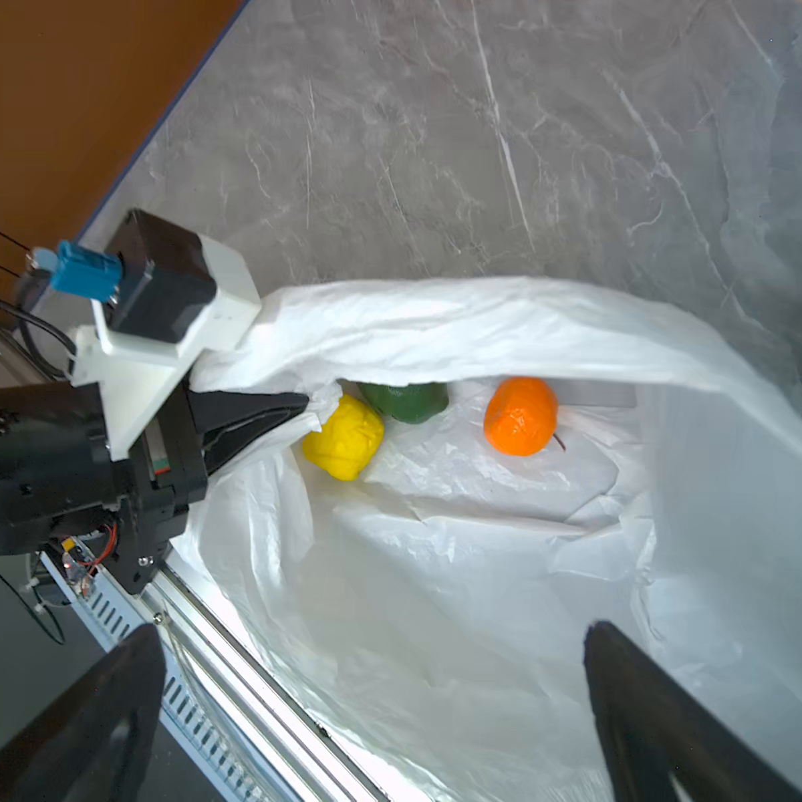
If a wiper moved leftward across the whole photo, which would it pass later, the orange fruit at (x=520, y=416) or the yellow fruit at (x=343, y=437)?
The yellow fruit

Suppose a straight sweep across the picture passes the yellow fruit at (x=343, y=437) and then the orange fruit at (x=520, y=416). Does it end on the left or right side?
Right

